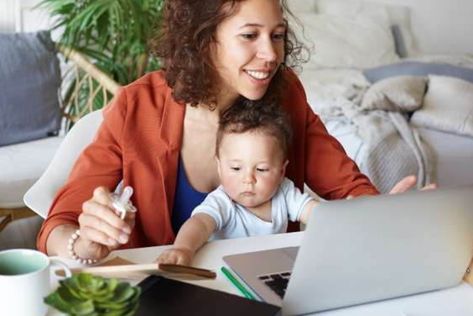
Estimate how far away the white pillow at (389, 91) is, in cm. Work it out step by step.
Opposite edges: (363, 93), (424, 96)
True size ≈ 26.9 cm
Size in the image = √((424 - 363)² + (96 - 93)²) = 61 px
Focal length ≈ 720 px
Distance from the camera = focal length × true size / size in the image = 720 × 26.9 / 61 = 317.5 cm
